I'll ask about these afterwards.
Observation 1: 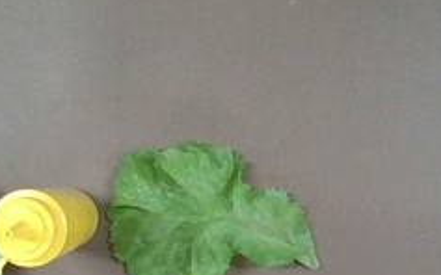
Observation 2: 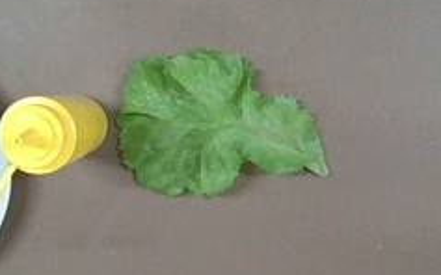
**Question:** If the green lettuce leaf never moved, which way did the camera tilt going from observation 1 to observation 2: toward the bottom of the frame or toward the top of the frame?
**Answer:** Toward the bottom of the frame

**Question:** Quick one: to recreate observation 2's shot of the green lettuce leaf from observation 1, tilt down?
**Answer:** Yes

